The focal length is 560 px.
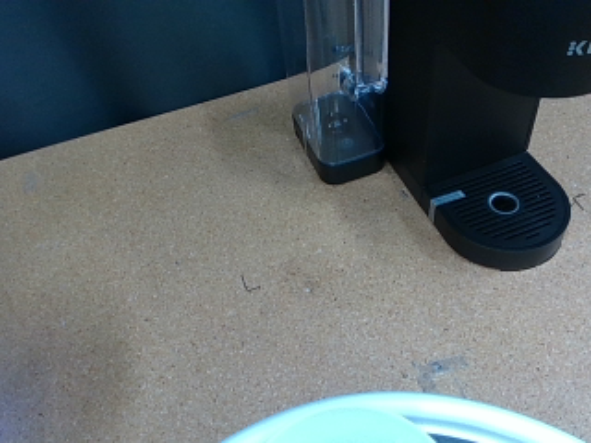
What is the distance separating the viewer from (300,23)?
0.492m

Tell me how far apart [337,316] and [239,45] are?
1.256ft

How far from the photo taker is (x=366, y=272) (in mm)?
537

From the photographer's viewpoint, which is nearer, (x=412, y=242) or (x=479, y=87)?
(x=479, y=87)

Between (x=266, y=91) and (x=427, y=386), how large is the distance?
43.9 cm

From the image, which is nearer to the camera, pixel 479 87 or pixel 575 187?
pixel 479 87

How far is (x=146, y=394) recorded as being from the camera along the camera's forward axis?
478 millimetres

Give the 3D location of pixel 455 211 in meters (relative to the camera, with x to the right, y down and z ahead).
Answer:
(0.143, -0.009, 0.538)

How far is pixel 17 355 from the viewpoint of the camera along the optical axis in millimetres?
515

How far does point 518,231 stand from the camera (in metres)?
0.516

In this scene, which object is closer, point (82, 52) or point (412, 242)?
point (412, 242)

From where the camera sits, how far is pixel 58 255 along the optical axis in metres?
0.588

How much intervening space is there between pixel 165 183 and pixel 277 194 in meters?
0.133

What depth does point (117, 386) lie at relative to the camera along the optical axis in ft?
1.593

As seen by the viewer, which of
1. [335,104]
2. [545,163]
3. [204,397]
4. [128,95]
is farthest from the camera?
[128,95]

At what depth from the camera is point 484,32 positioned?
0.375 m

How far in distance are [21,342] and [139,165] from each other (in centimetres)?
23.8

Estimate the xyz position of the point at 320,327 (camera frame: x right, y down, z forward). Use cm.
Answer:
(1.4, 9.5, 50.3)

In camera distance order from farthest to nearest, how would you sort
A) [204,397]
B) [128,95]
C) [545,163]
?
[128,95], [545,163], [204,397]

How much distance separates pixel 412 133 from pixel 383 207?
0.087 meters

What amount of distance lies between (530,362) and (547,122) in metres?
0.306

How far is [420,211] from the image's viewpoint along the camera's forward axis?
1.901 ft

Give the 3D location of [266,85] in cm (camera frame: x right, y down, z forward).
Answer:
(-5.0, -17.8, 74.6)
